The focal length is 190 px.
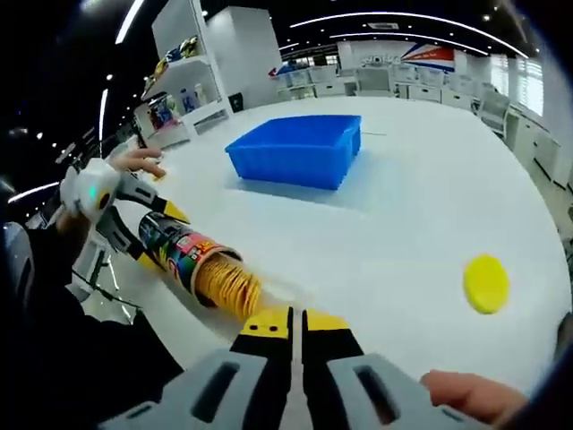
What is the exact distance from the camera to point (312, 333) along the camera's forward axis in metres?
0.075

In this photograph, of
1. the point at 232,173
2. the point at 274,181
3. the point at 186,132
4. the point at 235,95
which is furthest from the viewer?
the point at 235,95

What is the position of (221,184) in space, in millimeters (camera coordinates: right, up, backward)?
(-166, 70, -394)

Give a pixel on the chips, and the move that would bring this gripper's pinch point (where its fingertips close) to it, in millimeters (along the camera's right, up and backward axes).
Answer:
(229, 287), offset (-67, -5, -16)

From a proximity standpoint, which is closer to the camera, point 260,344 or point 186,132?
point 260,344

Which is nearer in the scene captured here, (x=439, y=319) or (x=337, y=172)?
(x=439, y=319)

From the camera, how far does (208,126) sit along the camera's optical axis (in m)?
1.143

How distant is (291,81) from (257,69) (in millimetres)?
677

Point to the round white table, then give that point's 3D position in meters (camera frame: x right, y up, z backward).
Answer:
[403, 205], at (0.149, 0.014, -0.233)

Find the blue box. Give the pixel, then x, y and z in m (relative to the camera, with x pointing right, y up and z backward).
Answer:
(295, 150), at (-0.002, 0.094, -0.265)

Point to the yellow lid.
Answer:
(486, 283)

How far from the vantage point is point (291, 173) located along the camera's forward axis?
1.002 feet

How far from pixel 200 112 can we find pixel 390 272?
4.160 ft

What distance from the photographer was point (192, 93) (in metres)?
1.032

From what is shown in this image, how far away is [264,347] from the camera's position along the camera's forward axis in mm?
61

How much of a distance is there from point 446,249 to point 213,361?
23.8cm

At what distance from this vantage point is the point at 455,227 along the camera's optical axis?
0.182 meters

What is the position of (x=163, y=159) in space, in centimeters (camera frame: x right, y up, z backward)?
(-77.7, 33.1, -87.0)

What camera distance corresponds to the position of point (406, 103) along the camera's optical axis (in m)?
0.662

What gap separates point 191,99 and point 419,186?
153.1 cm

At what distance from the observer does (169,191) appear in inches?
18.18
